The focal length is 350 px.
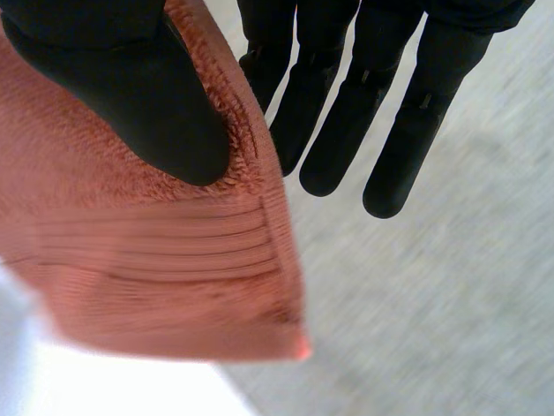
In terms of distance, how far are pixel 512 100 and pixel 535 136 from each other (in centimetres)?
6.2

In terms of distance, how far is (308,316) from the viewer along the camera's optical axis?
22.34 inches

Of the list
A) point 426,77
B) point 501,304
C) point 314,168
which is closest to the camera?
point 426,77

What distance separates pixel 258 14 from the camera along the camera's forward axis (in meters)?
0.116

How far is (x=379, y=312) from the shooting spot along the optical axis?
0.538m

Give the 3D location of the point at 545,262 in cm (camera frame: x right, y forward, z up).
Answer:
(37.6, 48.5, -7.7)

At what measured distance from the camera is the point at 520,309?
488 millimetres

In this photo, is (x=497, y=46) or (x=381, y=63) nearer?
(x=381, y=63)

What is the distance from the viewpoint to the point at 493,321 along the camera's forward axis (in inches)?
19.51

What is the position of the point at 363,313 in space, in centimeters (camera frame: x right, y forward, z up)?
(13.6, 54.5, -16.4)

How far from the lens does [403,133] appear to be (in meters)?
0.116

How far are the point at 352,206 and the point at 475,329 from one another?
0.251m

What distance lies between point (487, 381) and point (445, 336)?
0.254ft

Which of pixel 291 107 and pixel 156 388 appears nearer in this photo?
pixel 291 107

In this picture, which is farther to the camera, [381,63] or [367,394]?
[367,394]

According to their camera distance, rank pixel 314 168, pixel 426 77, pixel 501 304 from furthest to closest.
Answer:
1. pixel 501 304
2. pixel 314 168
3. pixel 426 77

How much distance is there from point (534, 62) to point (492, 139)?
12.7 cm

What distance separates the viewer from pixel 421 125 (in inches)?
4.50

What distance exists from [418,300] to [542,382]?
0.184 m

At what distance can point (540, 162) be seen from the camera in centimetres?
49.8

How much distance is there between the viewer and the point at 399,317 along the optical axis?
1.738 ft

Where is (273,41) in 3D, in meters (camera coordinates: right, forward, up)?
(-0.001, 0.126, 0.060)

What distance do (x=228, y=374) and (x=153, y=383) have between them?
0.446ft
